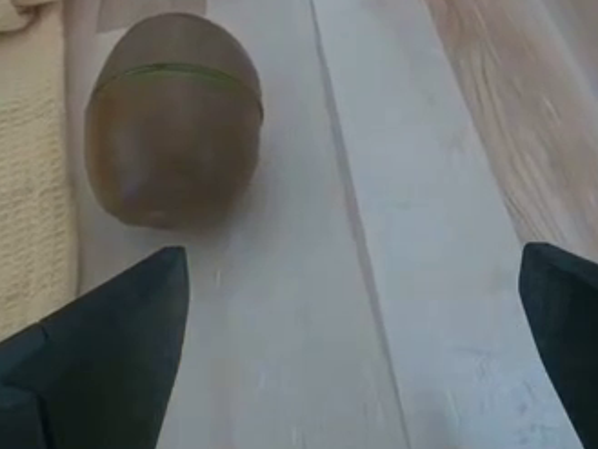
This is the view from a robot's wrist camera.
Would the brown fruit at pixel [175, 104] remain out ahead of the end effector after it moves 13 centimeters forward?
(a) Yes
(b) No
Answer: b
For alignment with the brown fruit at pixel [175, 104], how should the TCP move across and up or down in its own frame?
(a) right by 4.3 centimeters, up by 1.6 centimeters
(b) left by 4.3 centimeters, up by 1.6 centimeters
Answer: b
